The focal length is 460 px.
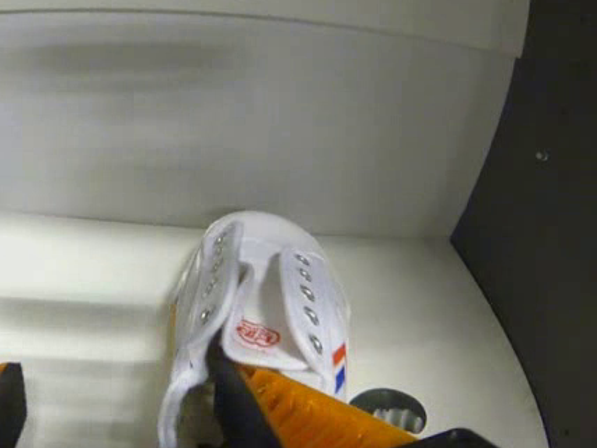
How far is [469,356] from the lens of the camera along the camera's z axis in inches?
9.81

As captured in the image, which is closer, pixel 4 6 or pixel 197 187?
pixel 4 6

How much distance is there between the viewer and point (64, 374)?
170 mm

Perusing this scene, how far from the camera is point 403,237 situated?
34.3 centimetres

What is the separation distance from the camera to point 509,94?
0.912ft

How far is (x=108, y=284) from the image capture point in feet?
0.742

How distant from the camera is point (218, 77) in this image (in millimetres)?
233

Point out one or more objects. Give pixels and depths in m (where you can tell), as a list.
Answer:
- white shoe (251, 327)
- bare shelf floor (41, 313): 0.195 m
- back panel (223, 133): 0.256 m

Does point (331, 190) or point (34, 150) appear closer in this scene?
point (34, 150)

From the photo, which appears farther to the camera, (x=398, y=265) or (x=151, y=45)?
(x=398, y=265)

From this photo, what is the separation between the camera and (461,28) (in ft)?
0.802

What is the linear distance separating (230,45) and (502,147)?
7.80 inches

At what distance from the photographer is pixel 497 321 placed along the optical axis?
10.99 inches

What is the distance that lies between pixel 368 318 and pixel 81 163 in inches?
7.85

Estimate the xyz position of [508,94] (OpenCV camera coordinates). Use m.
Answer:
(0.152, -0.090, 0.279)

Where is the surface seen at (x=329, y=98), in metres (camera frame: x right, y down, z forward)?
(0.021, -0.081, 0.256)

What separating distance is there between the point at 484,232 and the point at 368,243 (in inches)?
3.44

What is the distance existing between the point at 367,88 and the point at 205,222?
141 mm
